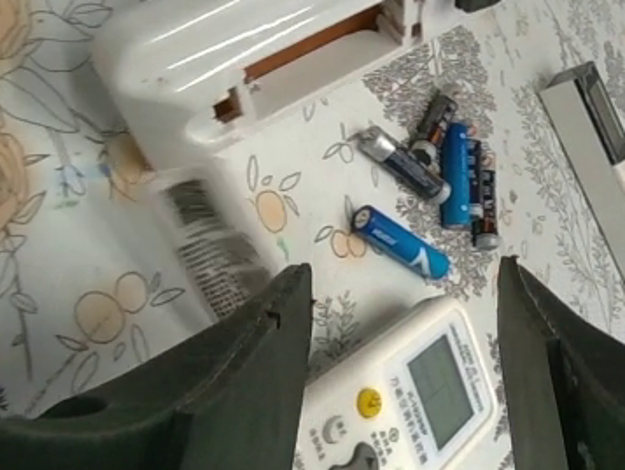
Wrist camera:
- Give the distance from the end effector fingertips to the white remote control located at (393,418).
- 65 mm
